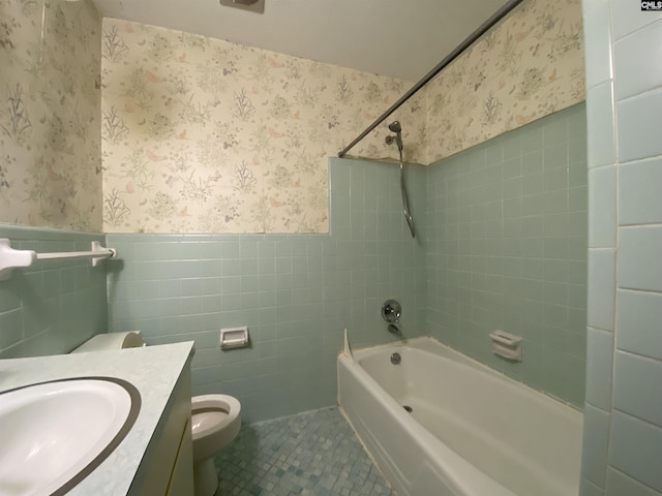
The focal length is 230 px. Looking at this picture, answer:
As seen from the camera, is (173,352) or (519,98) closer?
(173,352)

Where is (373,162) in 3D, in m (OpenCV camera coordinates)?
(0.30, -0.59, 1.62)

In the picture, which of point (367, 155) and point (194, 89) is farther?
point (367, 155)

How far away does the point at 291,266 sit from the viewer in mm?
1452

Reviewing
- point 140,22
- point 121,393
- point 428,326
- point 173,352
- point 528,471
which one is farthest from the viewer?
point 428,326

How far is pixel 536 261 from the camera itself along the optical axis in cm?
112

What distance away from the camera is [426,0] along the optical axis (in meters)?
1.12

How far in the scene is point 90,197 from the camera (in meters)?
1.07

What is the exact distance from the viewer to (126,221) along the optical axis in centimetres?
120

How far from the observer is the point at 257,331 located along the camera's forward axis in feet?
4.57

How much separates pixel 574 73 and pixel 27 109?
2.01m

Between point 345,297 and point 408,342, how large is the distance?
0.61m

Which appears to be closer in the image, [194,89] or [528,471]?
[528,471]

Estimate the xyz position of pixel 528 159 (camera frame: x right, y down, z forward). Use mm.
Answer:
(972, -436, 1147)

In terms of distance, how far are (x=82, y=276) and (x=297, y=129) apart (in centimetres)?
129

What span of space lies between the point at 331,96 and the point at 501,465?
7.15 ft

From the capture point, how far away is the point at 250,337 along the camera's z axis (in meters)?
1.39

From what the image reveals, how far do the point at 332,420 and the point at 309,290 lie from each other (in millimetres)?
803

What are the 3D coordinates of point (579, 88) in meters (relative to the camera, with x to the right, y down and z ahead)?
(1.02, -0.65, 0.95)

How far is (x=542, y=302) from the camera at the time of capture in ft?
3.62

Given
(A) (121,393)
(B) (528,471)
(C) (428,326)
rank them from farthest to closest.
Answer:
(C) (428,326)
(B) (528,471)
(A) (121,393)

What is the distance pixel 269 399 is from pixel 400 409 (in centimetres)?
82

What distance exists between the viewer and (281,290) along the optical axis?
1437mm
